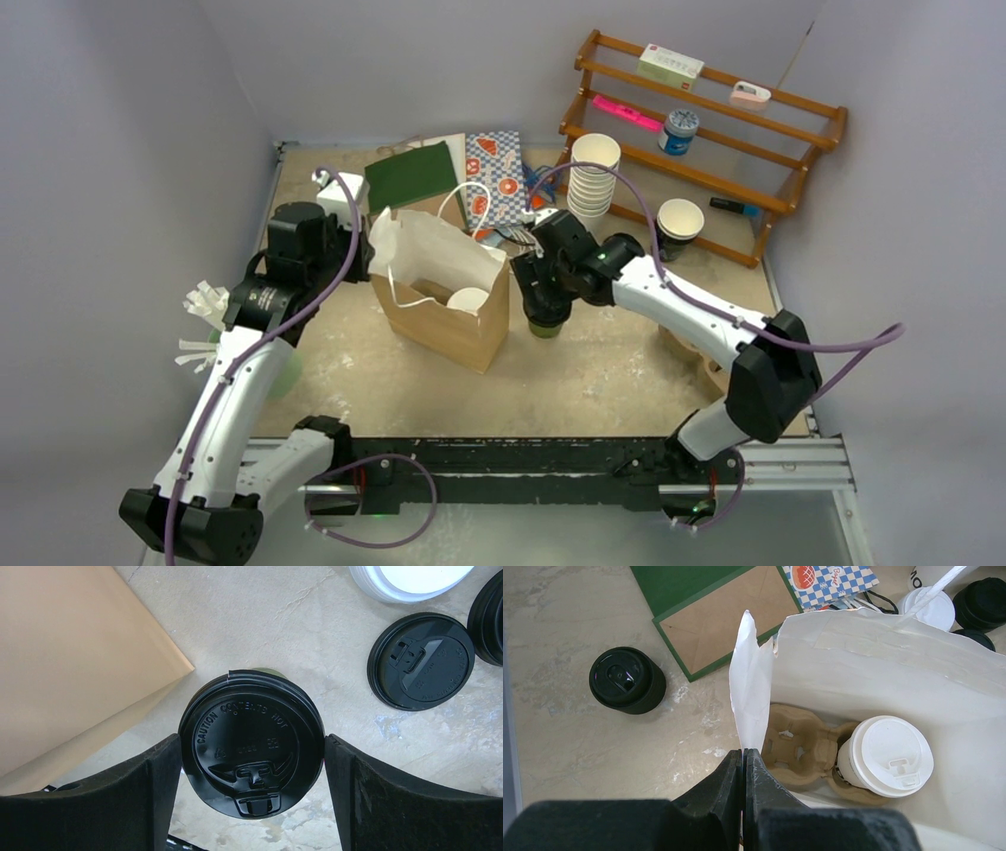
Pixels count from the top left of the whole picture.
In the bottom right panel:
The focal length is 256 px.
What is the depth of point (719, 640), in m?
0.389
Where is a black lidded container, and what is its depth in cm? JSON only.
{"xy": [627, 680], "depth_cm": 33.7}
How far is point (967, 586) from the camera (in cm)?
44.1
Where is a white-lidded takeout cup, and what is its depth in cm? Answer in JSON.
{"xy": [889, 757], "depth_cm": 27.1}
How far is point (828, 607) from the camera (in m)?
0.418
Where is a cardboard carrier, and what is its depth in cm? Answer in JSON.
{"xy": [796, 745], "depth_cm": 35.2}
